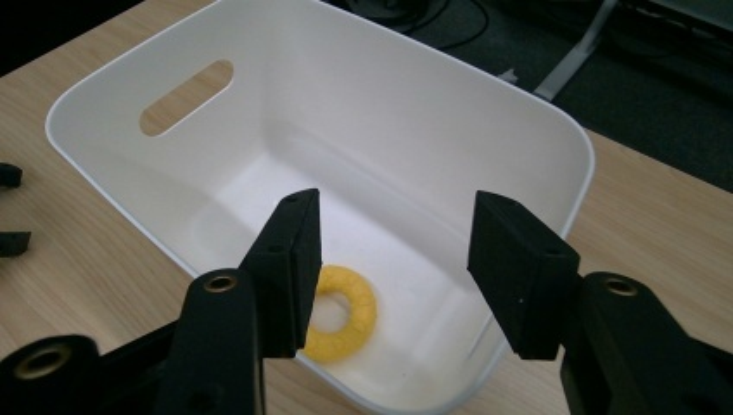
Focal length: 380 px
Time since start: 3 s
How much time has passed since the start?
3 seconds have passed since the start.
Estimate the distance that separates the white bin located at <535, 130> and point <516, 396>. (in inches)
As the crow flies, the white bin located at <535, 130> to point <516, 396> is 7.2 inches.
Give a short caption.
Gripper over a white bin
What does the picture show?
A black gripper is open above a white plastic bin on a wooden table, with a yellow ring-shaped object in the bin.
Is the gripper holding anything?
No, its jaws are empty.
